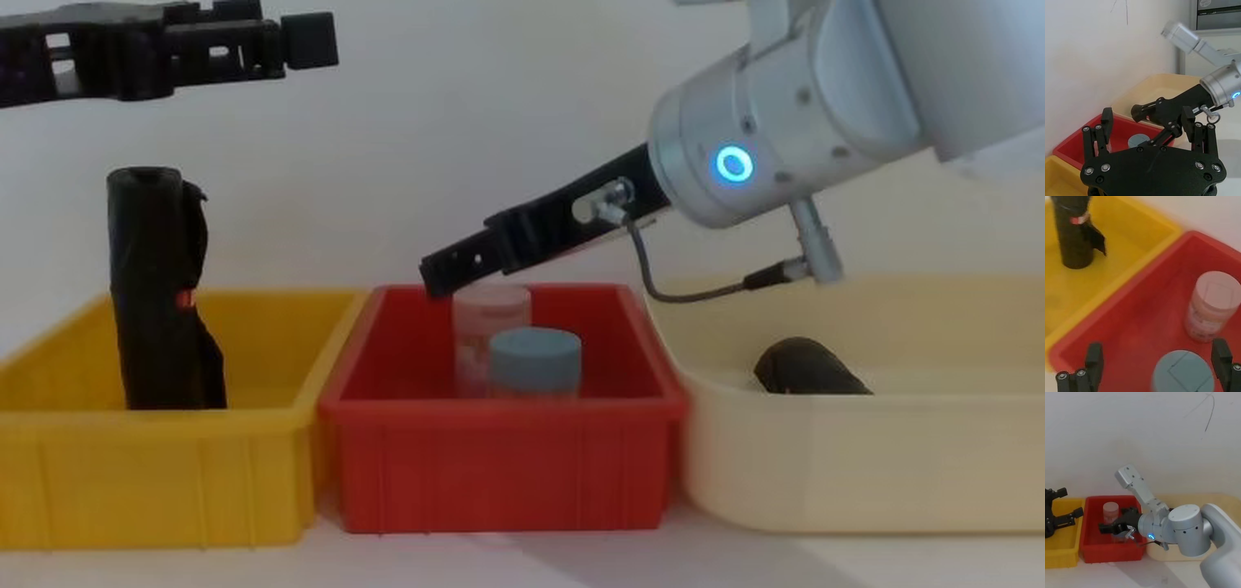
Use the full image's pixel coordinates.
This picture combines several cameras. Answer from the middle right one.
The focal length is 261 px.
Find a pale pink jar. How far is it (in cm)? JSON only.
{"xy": [1215, 304], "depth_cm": 25.7}
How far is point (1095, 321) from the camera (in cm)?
24.7
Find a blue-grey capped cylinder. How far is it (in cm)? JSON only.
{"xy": [1184, 376], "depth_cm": 20.7}
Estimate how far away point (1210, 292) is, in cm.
26.4
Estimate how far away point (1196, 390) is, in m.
0.202
